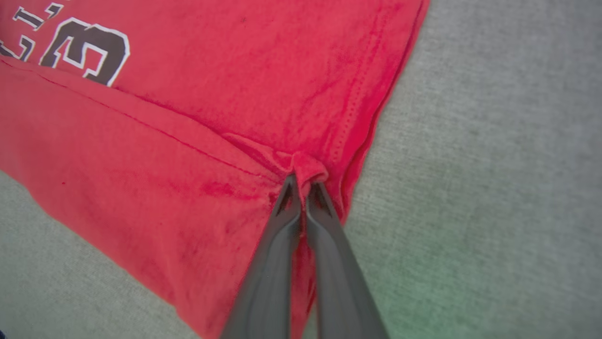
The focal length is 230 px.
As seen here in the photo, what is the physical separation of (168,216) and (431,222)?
4.54 inches

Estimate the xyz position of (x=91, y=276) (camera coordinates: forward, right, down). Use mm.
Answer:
(119, -113, 61)

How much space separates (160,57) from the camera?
125mm

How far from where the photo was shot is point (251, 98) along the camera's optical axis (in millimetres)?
111

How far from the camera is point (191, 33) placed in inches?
4.84

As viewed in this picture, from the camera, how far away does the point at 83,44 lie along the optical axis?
5.43 inches

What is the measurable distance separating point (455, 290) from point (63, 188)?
20.1cm

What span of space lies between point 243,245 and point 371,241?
0.053 m

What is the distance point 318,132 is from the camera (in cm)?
10.0

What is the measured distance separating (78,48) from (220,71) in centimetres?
10.5

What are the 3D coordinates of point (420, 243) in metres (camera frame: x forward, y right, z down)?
(0.088, 0.047, 0.030)

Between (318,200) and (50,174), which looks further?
(50,174)

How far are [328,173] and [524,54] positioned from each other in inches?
3.85

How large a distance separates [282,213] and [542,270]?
0.098 metres

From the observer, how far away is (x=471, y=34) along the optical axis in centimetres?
9.8

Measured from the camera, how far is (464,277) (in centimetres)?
8.3

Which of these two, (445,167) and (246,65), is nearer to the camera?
(445,167)

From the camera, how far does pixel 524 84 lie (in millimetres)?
90

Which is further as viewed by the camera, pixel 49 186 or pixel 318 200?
pixel 49 186

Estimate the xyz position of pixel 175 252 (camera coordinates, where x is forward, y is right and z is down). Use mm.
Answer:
(103, -56, 40)

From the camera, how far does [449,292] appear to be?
0.084 metres
